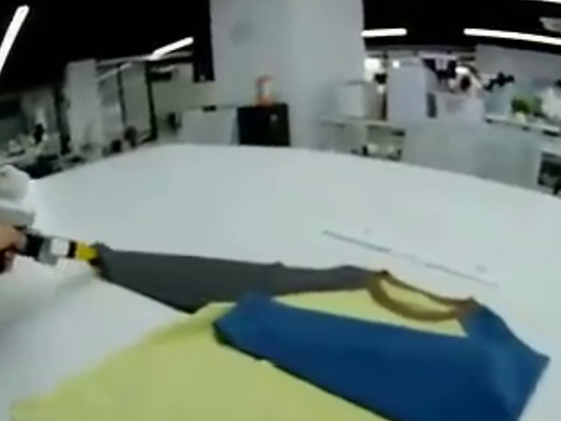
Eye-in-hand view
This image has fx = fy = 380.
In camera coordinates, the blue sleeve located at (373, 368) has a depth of 0.30 meters.
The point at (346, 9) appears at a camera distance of 3.21 meters.
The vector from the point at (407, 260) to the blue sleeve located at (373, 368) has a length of 0.24 meters.
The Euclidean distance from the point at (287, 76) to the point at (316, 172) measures 2.13 meters.
